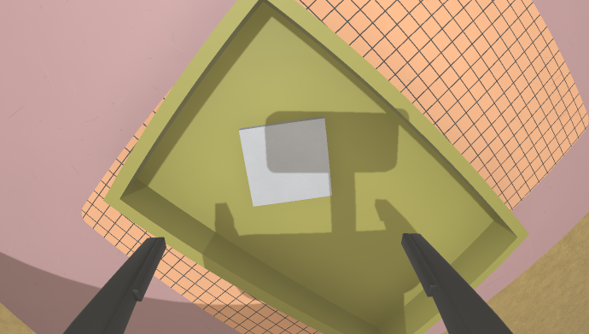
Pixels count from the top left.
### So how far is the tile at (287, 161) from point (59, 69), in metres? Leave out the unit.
0.15

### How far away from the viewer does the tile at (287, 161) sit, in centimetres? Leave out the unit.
21

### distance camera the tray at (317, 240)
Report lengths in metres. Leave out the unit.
0.23

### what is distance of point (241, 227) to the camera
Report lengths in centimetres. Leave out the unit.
22

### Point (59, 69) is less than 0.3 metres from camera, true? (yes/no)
Yes.

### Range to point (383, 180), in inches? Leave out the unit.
9

